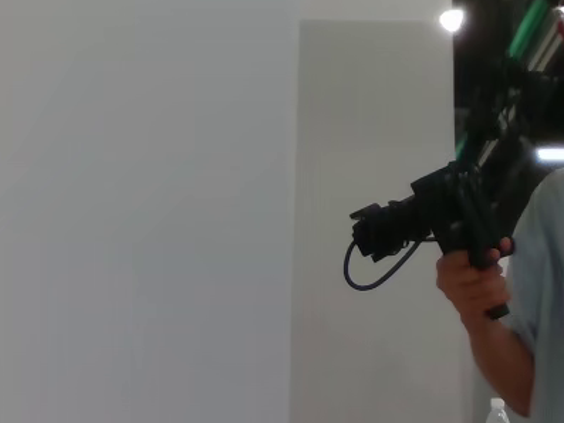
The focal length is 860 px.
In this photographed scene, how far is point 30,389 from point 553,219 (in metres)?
0.641

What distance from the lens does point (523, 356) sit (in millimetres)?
1077

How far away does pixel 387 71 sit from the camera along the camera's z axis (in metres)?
1.950

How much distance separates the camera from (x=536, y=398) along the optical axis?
1056mm

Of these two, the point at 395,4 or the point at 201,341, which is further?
the point at 395,4

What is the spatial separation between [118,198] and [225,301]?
0.147 m

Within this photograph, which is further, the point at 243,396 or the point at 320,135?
the point at 320,135

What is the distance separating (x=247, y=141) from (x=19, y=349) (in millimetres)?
301

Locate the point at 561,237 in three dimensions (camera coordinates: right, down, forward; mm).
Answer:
(335, 32, 1045)

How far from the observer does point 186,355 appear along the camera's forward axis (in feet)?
2.699

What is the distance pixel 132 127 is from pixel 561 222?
528 millimetres

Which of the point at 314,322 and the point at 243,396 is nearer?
the point at 243,396

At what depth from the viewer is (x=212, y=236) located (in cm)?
85.5

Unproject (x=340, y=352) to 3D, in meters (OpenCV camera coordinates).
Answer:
(0.121, 0.294, 1.790)

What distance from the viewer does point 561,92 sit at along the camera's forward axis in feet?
4.192

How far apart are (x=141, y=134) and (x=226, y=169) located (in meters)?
0.092

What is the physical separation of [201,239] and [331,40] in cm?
119.9

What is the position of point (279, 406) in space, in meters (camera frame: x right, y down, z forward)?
(-0.003, 0.188, 0.827)

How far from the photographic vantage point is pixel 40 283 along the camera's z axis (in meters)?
0.821

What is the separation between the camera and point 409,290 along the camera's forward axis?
1.836m

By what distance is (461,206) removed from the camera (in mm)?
959
